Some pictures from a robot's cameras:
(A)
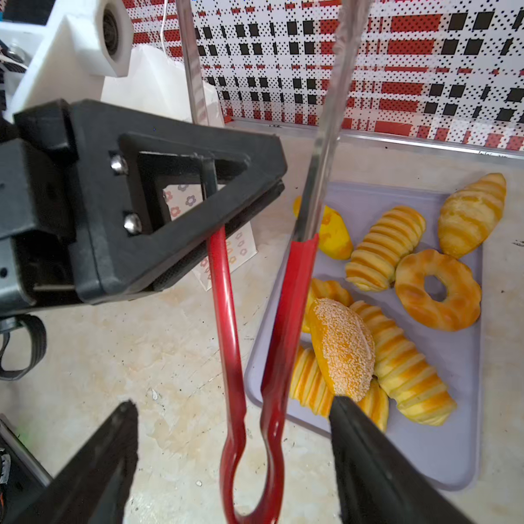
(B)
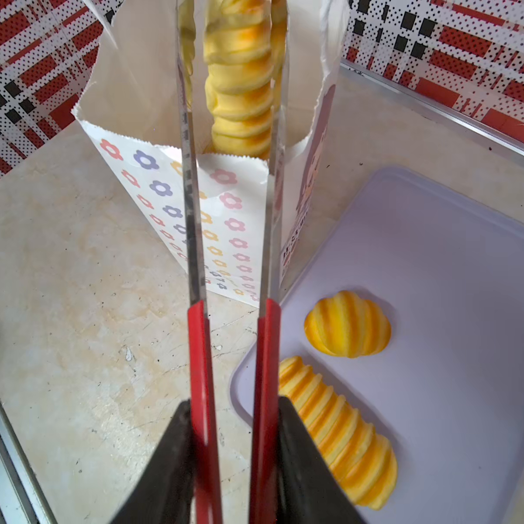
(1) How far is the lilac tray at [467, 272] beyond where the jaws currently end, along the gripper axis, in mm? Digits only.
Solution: 246
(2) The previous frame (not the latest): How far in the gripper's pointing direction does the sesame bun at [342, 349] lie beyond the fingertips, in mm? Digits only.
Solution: 173
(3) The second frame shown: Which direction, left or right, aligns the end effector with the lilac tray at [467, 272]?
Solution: right
